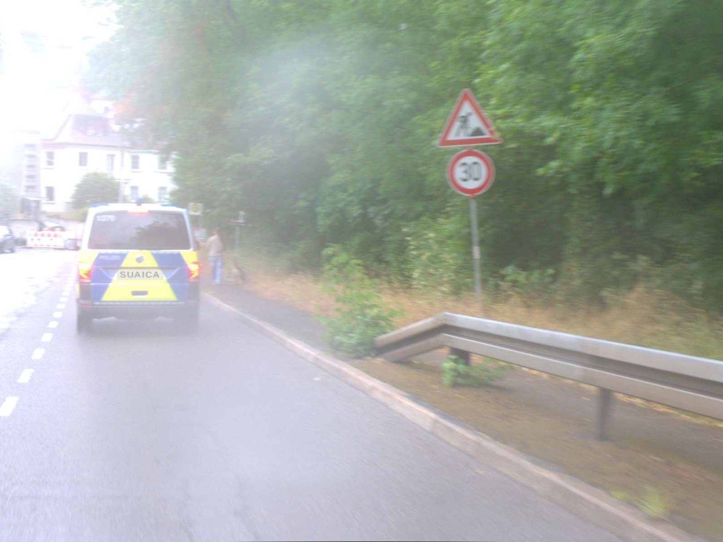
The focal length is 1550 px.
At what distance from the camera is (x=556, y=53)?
1637 centimetres

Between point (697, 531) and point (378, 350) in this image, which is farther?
point (378, 350)

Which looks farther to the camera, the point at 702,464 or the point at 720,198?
the point at 720,198

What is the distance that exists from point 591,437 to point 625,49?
13.8 ft

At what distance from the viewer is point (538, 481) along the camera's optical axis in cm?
899

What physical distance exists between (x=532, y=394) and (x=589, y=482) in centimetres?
502

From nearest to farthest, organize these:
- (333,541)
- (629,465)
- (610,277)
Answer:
(333,541)
(629,465)
(610,277)

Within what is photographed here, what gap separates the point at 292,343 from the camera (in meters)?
21.4

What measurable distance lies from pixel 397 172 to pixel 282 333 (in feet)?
21.6

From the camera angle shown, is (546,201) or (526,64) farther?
(546,201)

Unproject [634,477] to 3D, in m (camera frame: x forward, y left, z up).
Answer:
(8.80, -1.55, -1.16)

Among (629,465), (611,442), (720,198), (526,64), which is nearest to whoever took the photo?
(629,465)

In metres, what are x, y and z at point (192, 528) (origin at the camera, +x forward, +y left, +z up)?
(8.13, 0.89, -1.34)

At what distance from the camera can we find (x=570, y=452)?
9.78 m

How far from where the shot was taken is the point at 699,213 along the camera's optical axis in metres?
18.0

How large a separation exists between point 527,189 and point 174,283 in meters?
5.22

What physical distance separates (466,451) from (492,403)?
200cm

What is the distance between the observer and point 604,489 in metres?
8.38

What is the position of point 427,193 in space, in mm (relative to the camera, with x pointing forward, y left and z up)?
(28603, -1222, 1433)

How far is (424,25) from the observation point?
25.6 meters

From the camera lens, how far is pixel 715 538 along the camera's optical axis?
7013 mm

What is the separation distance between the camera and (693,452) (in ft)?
32.5

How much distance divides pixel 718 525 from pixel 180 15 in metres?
36.1
